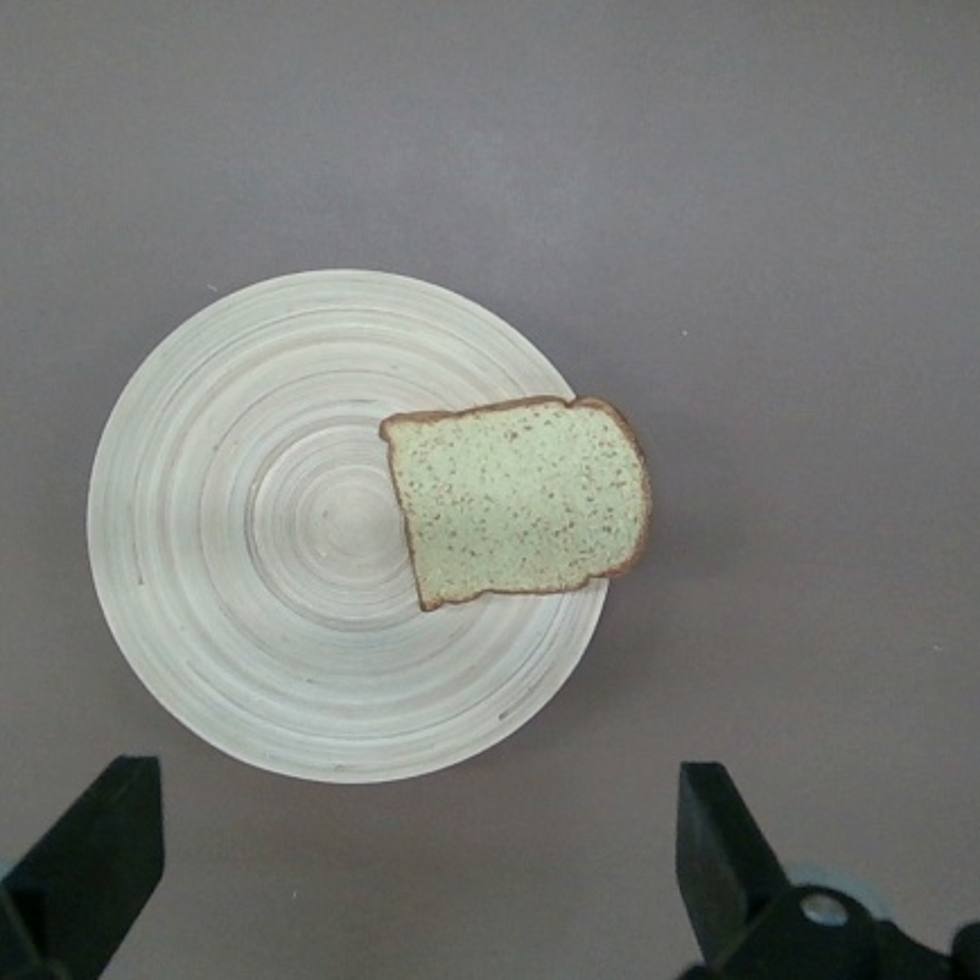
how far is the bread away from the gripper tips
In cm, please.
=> 32.3
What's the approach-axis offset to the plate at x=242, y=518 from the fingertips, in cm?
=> 35.7
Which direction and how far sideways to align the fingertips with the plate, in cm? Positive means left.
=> 13.1
